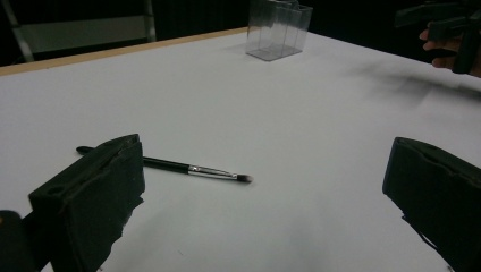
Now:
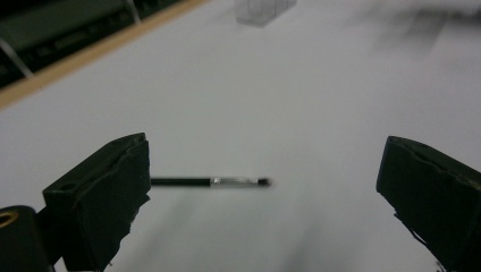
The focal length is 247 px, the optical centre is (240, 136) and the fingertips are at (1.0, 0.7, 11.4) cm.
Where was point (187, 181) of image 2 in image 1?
[164, 163]
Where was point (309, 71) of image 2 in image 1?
[306, 102]
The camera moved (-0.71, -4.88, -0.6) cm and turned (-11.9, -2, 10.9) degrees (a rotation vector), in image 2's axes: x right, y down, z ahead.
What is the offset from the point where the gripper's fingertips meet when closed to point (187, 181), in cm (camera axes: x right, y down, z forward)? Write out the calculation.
Same point in image 1: (164, 163)
Lens distortion: small
Without the rotation = (164, 163) rotated by (11.9, 2, -10.9) degrees = (175, 125)
Shift in y = 125 - 181 = -56 px
Pixels from centre = 125 - 136 = -11 px
Depth = (focal length * move down - pixels from centre * move ahead) / shift = (247 * (-4.88) - (-11) * (-0.6)) / (-56) = (-1205.36 - 6.6) / (-56) = -1211.96 / (-56) = 21.6 cm
Right of the camera = (x - centre x) * depth / focal length = (187 - 240) * 21.6 / 247 = -4.6 cm
Down from the camera = (y - centre y) * depth / focal length = (181 - 136) * 21.6 / 247 = 3.9 cm
From the fingertips = (right, down, depth) - fingertips = (-4.6, 3.9, 21.6) - (1.0, 0.7, 11.4) = (-5.6, 3.2, 10.2) cm
Between the fingers? no
